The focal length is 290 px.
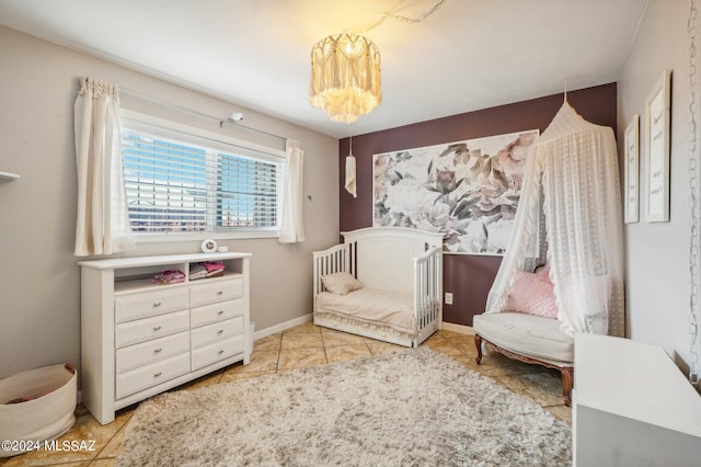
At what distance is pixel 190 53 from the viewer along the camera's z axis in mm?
2033

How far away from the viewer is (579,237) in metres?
1.99

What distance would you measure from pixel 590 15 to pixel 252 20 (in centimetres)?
196

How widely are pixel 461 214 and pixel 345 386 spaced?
2121 mm

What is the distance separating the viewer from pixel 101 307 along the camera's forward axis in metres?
1.73

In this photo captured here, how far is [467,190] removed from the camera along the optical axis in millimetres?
3162

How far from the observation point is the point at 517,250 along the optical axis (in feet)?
7.79

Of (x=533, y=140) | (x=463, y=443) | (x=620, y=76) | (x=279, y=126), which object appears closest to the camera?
(x=463, y=443)

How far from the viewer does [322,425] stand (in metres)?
1.69

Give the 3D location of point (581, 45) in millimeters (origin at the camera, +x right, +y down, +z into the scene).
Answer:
(1546, -1260, 1949)

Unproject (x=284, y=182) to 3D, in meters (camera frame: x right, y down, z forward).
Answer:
(-0.75, -0.58, 3.30)

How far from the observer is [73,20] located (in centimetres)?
169

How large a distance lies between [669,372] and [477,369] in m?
1.42

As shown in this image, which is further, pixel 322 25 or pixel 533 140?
pixel 533 140

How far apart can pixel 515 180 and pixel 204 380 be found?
328 cm

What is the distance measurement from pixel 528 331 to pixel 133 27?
3.26m

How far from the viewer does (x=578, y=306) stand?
195 centimetres

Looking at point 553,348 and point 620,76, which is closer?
point 553,348

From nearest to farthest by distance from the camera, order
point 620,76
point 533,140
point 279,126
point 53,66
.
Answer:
1. point 53,66
2. point 620,76
3. point 533,140
4. point 279,126

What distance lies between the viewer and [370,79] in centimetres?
163

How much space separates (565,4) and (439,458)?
248 centimetres

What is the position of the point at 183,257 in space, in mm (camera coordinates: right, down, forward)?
(-1244, 175, 2164)

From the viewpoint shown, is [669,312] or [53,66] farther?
[53,66]
